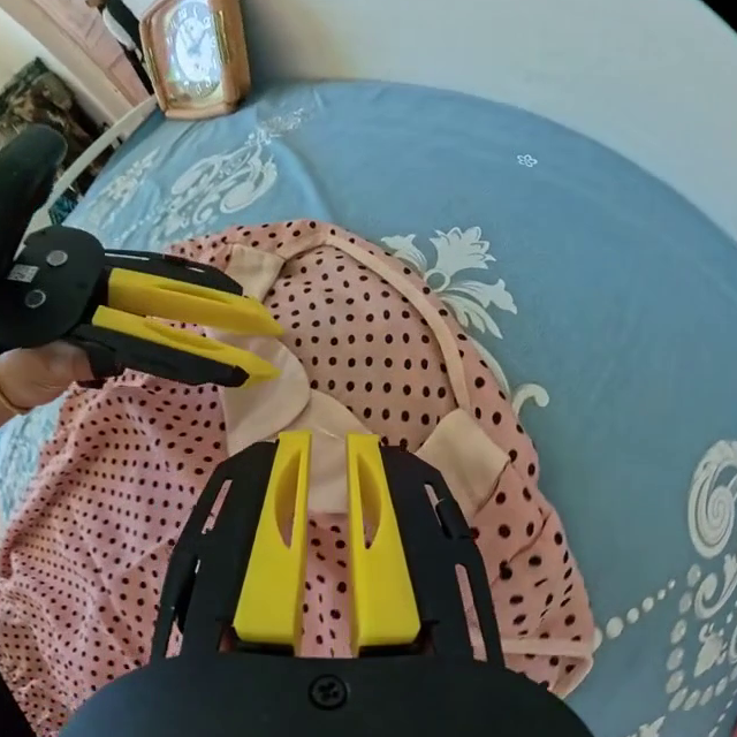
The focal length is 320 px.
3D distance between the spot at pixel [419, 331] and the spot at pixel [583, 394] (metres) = 0.112
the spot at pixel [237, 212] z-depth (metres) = 0.323
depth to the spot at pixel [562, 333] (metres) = 0.201
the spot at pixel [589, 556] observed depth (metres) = 0.144
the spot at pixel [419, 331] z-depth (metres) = 0.213
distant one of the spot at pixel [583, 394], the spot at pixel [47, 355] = spot at pixel [583, 394]
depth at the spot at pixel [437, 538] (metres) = 0.074
